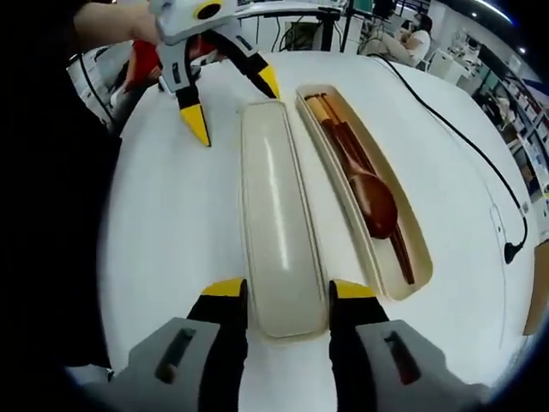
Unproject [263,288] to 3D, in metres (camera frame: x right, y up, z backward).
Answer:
(-0.014, -0.060, -0.114)

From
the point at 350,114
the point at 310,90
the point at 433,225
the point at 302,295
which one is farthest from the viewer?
the point at 310,90

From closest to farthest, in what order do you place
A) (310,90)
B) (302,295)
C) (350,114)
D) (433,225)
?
(302,295)
(433,225)
(350,114)
(310,90)

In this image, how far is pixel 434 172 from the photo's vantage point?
16.6 centimetres

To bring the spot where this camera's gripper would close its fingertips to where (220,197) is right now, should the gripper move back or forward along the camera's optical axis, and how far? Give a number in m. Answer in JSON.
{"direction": "forward", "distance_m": 0.024}

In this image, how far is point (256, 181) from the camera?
5.90 inches

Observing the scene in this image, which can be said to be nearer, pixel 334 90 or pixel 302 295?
pixel 302 295

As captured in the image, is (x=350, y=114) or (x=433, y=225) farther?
(x=350, y=114)

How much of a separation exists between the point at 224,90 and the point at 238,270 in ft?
0.818

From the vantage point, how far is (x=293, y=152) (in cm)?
16.4

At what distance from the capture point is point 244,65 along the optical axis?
16.8 cm

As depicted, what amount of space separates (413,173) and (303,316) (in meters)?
0.180

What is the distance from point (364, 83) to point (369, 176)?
222mm

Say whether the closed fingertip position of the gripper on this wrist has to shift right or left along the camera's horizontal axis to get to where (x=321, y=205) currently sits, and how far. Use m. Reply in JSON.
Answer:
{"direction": "right", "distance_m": 0.020}

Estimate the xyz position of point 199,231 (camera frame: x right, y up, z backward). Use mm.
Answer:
(-70, -25, -139)

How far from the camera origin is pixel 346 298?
8.5 cm

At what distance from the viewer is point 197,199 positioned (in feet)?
0.495

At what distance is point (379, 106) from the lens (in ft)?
0.704

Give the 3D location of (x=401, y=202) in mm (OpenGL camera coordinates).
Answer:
(99, 0, -130)

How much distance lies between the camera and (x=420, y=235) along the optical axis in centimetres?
11.3

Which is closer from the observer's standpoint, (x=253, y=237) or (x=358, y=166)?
(x=253, y=237)

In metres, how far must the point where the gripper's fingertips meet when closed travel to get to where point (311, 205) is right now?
0.056

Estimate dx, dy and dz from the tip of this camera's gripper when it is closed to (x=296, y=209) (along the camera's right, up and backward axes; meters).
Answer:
(-0.002, 0.050, -0.013)

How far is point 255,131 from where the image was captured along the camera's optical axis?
0.174 meters

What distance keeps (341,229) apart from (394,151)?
0.393 feet

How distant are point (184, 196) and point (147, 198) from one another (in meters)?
0.050

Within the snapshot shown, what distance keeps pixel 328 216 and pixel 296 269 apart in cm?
5.0
